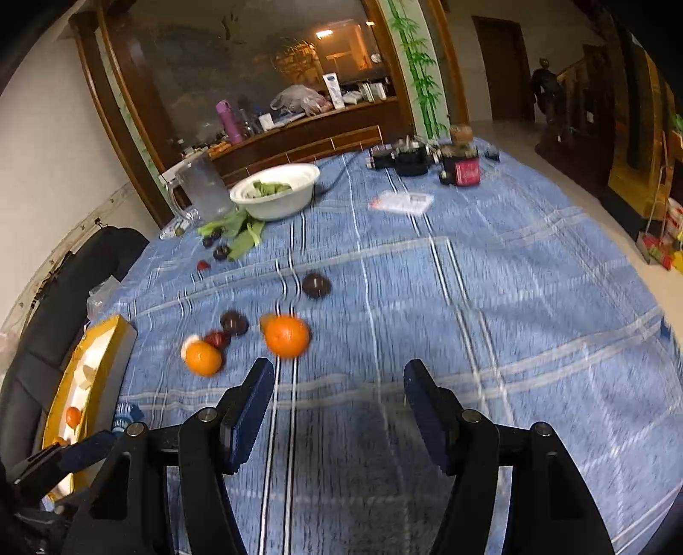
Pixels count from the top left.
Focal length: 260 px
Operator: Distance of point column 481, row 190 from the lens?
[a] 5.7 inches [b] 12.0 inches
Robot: b
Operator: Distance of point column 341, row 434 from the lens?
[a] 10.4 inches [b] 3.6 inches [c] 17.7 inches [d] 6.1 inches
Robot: d
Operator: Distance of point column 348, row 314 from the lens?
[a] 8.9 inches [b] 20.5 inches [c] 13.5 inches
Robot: a
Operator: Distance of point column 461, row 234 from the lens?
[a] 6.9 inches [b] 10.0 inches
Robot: b
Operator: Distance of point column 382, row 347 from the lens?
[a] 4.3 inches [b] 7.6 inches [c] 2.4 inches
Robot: b
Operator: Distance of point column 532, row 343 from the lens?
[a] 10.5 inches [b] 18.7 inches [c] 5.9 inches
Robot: c
